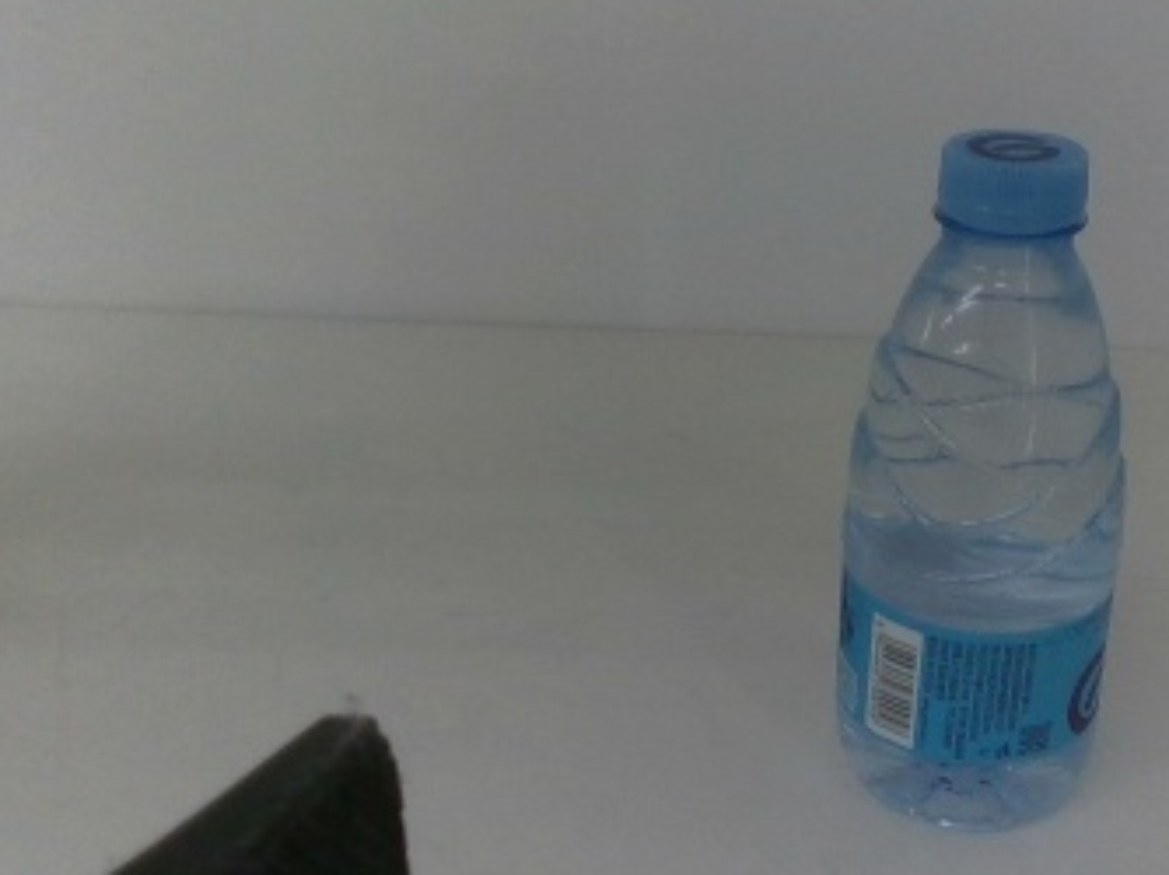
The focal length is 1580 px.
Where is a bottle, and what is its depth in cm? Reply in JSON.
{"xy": [988, 435], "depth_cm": 34.5}
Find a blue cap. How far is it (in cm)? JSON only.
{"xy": [1009, 173], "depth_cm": 32.6}
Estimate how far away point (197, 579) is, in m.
0.471
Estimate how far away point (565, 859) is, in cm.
36.8
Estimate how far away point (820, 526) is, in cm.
51.2
